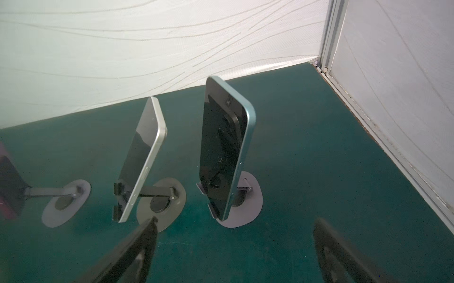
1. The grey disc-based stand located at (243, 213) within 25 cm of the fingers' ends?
Yes
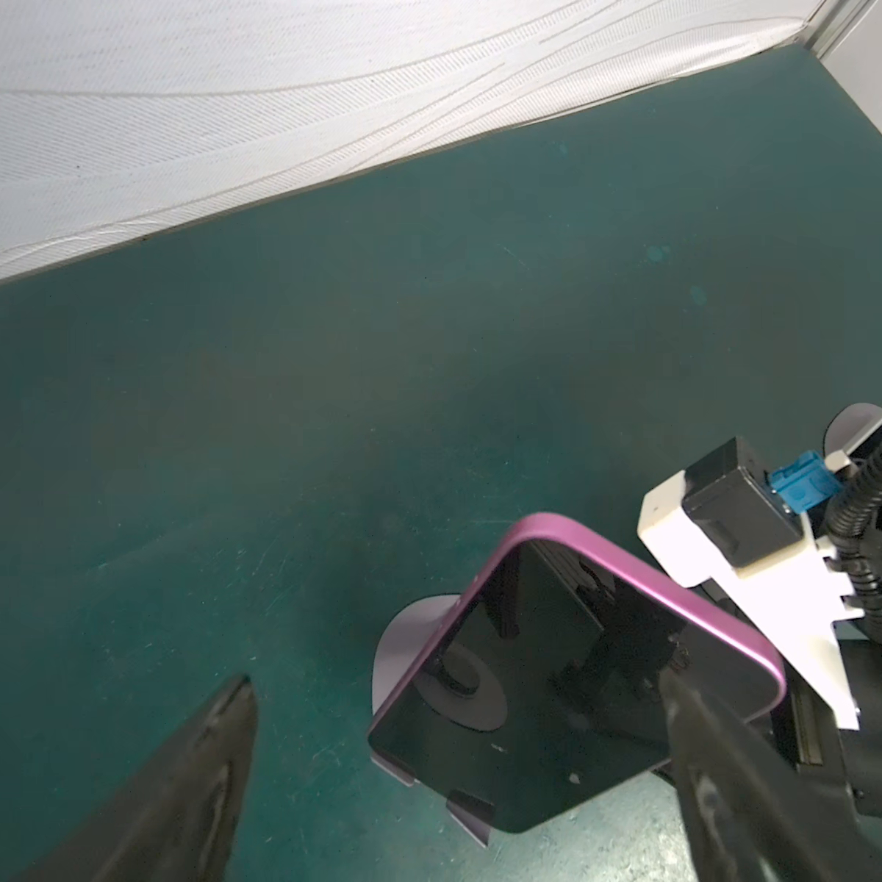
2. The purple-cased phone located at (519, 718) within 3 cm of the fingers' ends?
No
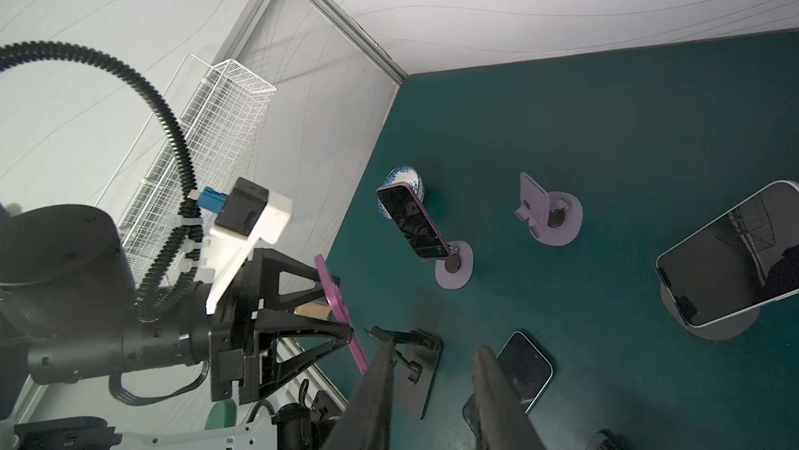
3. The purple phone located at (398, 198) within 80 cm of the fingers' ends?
Yes
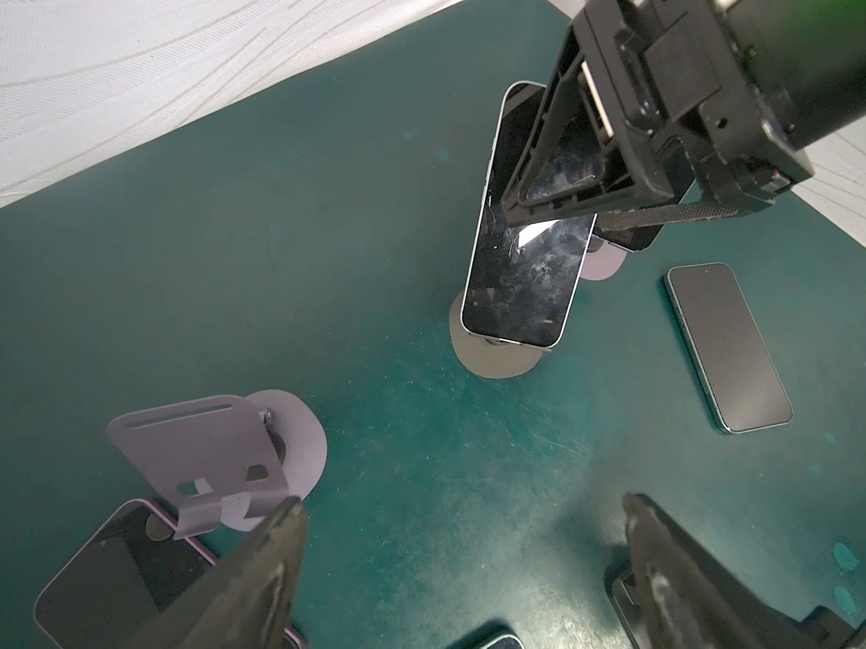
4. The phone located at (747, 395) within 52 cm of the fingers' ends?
Yes
